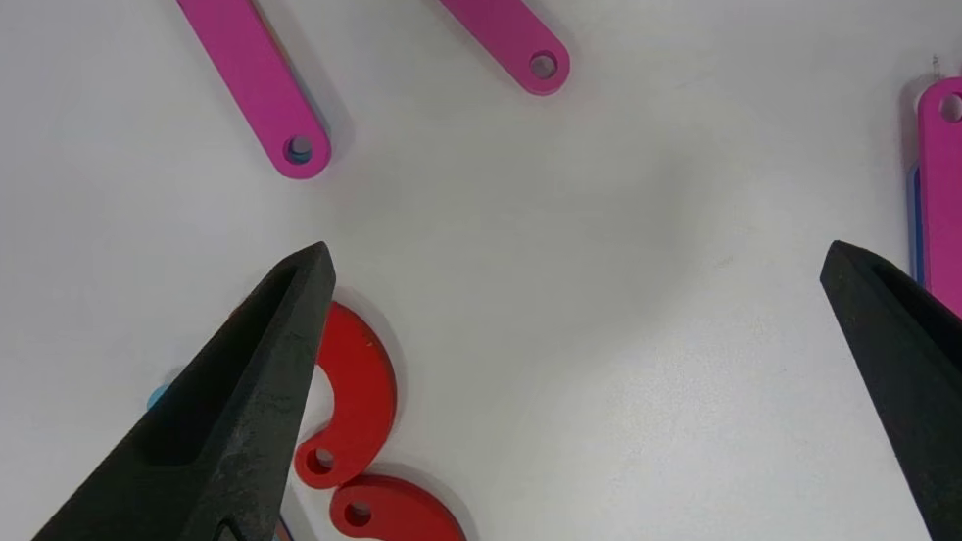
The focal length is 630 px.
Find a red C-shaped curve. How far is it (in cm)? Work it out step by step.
Position in the image: (356, 364)
Endpoints: (333, 486), (369, 327)
Apparent size = √((369 − 333)² + (486 − 327)²) = 163 px
Physical size ≈ 5.8 cm
Depth = focal length × physical size ÷ apparent size = 630 × 5.8 ÷ 163 = 22.4 cm
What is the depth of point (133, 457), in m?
0.074
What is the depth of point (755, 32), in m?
0.206
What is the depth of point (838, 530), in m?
0.224
